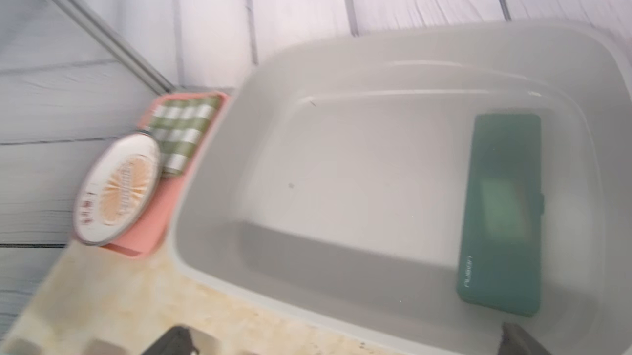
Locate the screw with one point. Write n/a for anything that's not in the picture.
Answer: n/a
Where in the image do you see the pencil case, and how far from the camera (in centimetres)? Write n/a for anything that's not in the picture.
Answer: (499, 214), 31 centimetres
